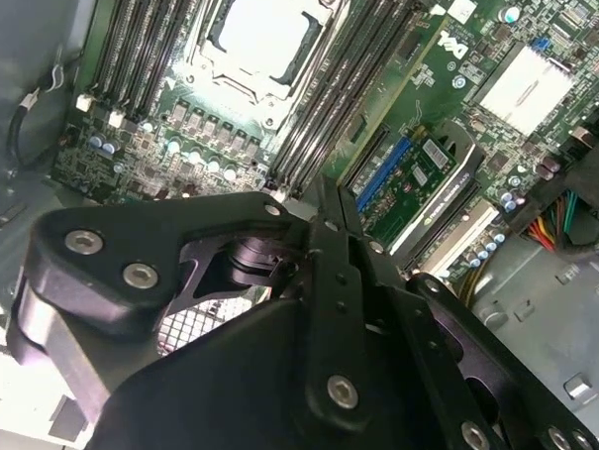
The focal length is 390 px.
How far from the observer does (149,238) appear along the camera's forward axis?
0.272 feet

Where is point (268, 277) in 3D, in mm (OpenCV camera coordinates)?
(-9, 15, 117)

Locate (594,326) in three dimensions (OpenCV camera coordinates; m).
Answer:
(0.173, 0.059, 0.227)

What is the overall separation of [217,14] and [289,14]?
0.042 meters

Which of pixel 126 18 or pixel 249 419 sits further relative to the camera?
pixel 126 18

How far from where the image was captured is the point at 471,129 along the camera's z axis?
0.864ft

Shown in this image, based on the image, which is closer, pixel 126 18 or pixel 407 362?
pixel 407 362

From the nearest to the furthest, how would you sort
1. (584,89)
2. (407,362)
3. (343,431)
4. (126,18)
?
1. (343,431)
2. (407,362)
3. (126,18)
4. (584,89)

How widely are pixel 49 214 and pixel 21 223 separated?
0.166 metres

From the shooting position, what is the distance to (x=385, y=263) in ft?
0.411

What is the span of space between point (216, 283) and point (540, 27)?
0.811 ft

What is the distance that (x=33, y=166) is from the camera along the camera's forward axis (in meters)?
0.240

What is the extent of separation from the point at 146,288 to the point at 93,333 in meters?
0.012

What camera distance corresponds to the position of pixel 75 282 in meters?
0.068

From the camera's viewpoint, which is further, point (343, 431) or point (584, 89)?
point (584, 89)

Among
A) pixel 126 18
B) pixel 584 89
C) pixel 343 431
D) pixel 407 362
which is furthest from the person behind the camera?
pixel 584 89

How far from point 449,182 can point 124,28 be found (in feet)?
0.678

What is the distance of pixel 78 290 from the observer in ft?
0.223

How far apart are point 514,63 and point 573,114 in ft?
0.216

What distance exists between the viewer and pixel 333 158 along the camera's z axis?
27.3 centimetres

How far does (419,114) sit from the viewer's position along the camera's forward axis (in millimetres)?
258

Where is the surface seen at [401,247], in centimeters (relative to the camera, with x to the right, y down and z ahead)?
(6.0, 1.3, 23.0)

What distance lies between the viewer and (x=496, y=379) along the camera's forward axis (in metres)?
0.099
